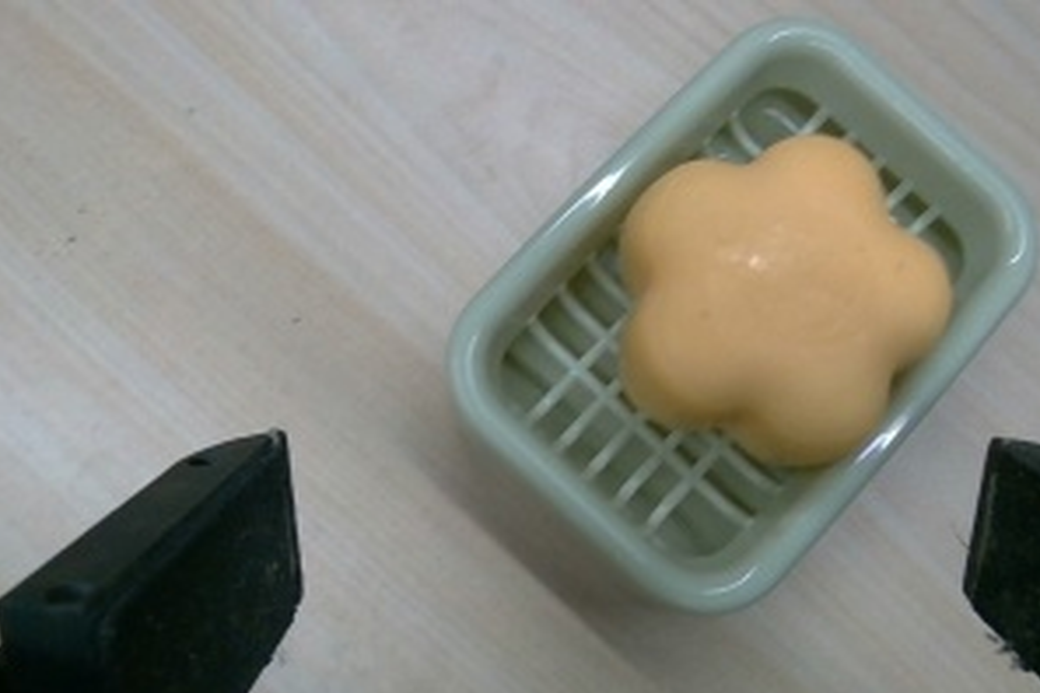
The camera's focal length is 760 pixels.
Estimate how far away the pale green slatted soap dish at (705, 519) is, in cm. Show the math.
True size ≈ 12.0 cm
Edges: (562, 510), (928, 114)
Apparent size = √((928 - 562)² + (510 - 114)²) = 539 px
Depth = focal length · true size / apparent size = 760 · 12.0 / 539 = 16.9 cm
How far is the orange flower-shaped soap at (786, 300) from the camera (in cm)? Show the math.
True size ≈ 6.3 cm
Edges: (786, 141), (786, 463)
Apparent size = 463 - 141 = 322 px
Depth = focal length · true size / apparent size = 760 · 6.3 / 322 = 14.9 cm
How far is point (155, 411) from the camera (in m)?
0.18
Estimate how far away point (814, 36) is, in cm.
17.2
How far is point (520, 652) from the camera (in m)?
0.18
